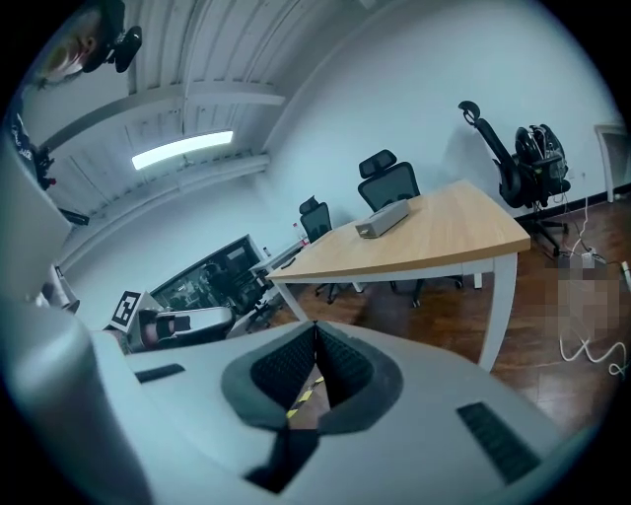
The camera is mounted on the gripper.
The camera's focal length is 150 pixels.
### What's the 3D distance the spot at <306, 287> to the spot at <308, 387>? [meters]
1.71 meters

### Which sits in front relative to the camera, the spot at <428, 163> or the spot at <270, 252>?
the spot at <428, 163>

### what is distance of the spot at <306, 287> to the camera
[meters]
2.50 meters

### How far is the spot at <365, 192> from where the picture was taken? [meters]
1.31 meters

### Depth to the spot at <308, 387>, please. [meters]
0.82 meters

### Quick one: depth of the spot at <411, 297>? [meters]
1.09 meters

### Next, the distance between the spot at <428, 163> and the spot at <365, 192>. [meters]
0.79 meters

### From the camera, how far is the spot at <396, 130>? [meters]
1.21 meters

